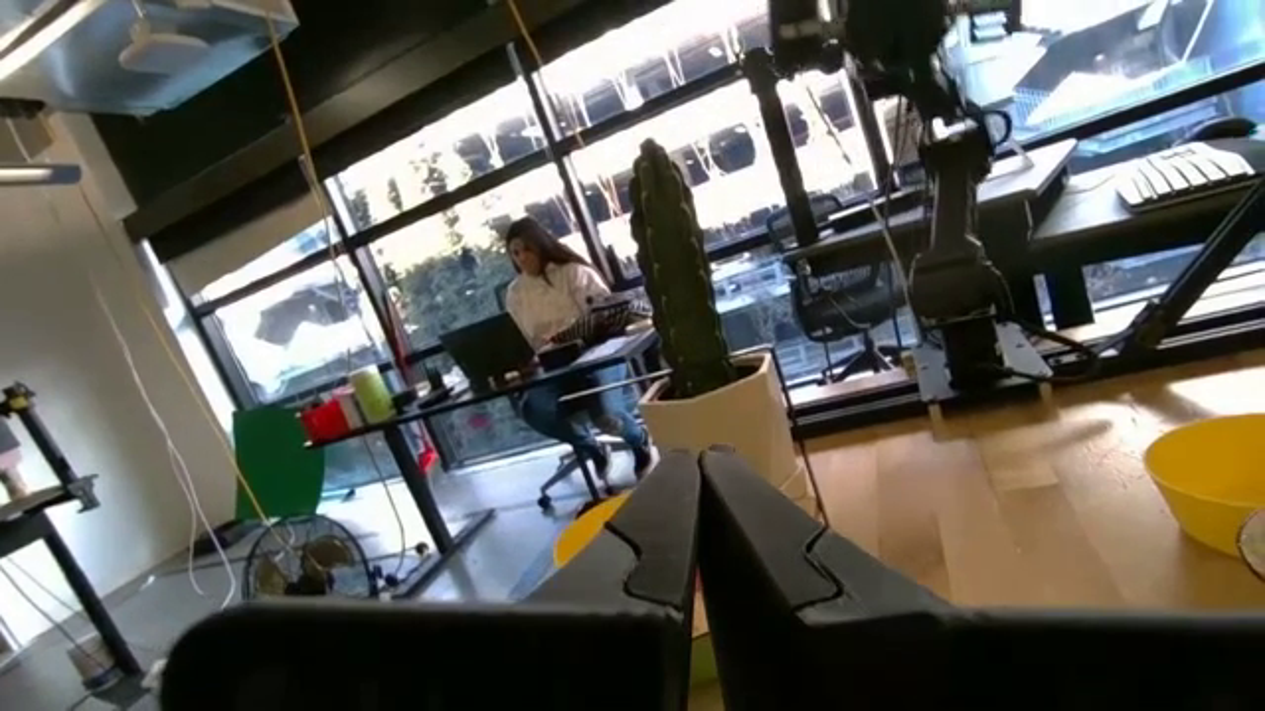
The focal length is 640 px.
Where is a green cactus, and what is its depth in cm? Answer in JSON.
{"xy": [674, 267], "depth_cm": 58.9}
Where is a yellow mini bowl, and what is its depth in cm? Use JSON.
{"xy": [1206, 461], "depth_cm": 41.1}
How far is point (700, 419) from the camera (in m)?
0.564
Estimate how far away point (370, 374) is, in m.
2.333
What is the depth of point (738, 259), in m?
3.284
